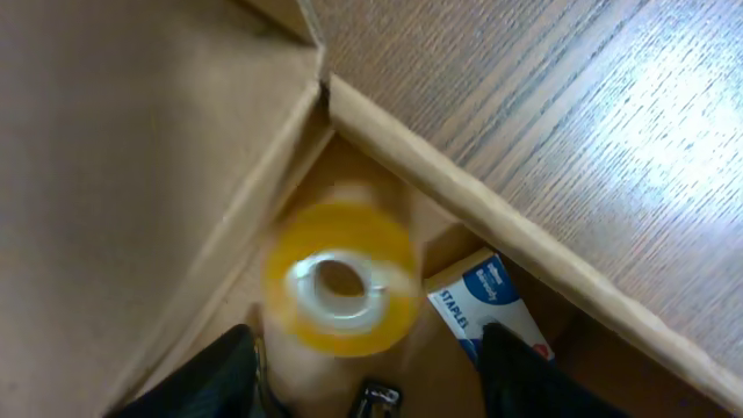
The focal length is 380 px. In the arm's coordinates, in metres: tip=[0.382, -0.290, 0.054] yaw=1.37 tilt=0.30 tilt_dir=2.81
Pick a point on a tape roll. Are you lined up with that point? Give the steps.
Tape roll: pixel (341, 286)
Where the gripper would land: (365, 286)
Gap right in the image ≈ -0.008 m
Gap up in the image ≈ -0.002 m
Image right, in the arm's axes = (cos(yaw), sin(yaw)) = (cos(1.37), sin(1.37)) = (0.199, 0.980)
Image up, in the arm's axes = (-sin(yaw), cos(yaw)) = (-0.980, 0.199)
Move = gap right * image right + gap up * image up = -0.008 * (0.199, 0.980) + (-0.002) * (-0.980, 0.199) = (0.000, -0.008) m
Goal = tip + move = (0.382, -0.290) + (0.000, -0.008) = (0.382, -0.298) m
Distance to move = sqrt(0.000^2 + (-0.008)^2) = 0.008 m
Lined up (within 0.02 m)? 0.008 < 0.02, so yes
